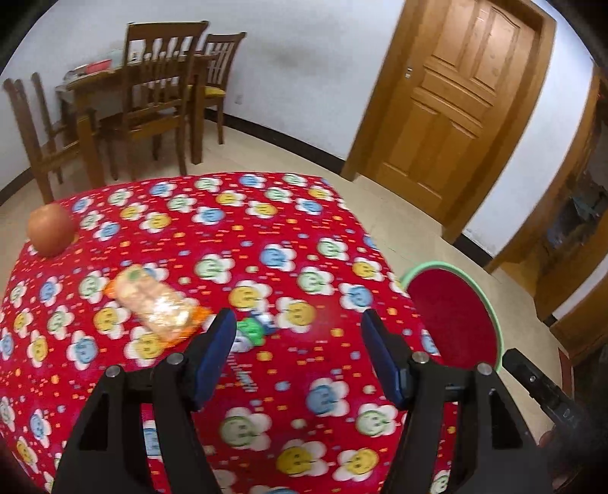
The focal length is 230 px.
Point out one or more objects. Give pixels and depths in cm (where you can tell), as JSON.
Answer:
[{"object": "wooden door", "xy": [456, 99], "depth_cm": 105.8}, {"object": "orange snack wrapper", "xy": [158, 304], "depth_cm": 17.0}, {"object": "red flowered tablecloth", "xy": [236, 243], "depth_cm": 26.3}, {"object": "small green-and-white packet", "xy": [253, 333], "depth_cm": 18.3}, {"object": "apple", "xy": [51, 230]}, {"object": "bin", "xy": [452, 315], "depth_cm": 40.4}]

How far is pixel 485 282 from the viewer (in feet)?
4.208

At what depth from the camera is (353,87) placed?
124.4 cm

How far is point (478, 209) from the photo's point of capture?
1222 mm

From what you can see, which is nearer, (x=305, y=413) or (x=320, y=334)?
(x=305, y=413)

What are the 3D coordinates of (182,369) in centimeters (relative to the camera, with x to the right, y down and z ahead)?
(-4.1, 4.1, 6.6)

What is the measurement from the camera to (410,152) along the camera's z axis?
147.2cm

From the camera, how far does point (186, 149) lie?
4.558ft

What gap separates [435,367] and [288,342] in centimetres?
15.0

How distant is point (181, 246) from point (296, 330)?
0.156m

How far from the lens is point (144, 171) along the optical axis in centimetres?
121.8

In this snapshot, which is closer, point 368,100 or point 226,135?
point 368,100

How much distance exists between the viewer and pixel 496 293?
1238mm

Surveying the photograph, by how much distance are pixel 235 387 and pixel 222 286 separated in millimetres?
100

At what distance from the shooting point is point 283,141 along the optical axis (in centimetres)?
174.8

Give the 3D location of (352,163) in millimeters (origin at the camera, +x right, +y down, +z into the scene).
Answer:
(370, -634, 1567)

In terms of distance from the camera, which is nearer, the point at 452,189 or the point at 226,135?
the point at 452,189

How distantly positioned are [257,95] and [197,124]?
0.736 m
